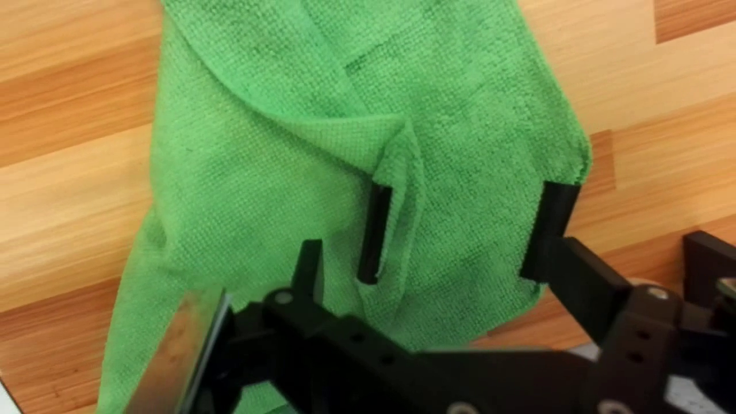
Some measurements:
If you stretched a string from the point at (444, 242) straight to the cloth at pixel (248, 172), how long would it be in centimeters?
8.9 cm
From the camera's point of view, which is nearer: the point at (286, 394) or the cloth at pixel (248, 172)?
the point at (286, 394)
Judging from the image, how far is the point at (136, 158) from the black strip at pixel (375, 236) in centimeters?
10.5 cm
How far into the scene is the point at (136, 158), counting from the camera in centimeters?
17.6 cm
